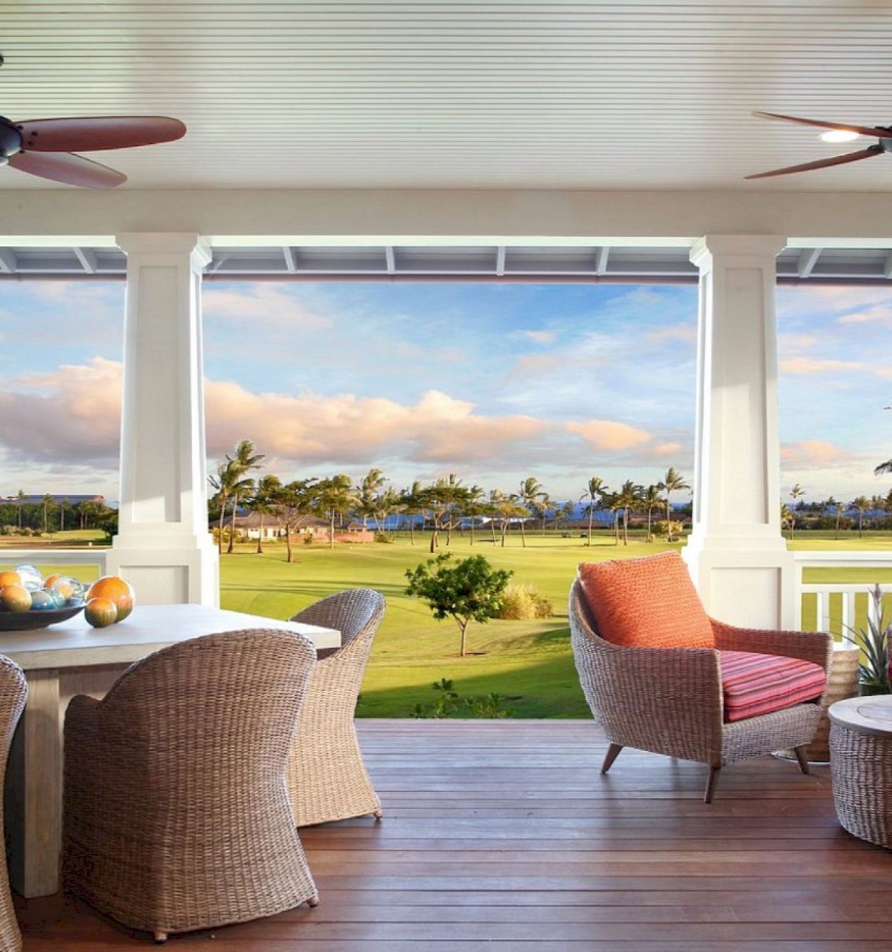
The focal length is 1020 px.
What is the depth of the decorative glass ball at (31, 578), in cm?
326.6
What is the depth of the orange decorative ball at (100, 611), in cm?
319.1
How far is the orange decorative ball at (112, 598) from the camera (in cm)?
330.7
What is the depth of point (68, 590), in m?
3.252
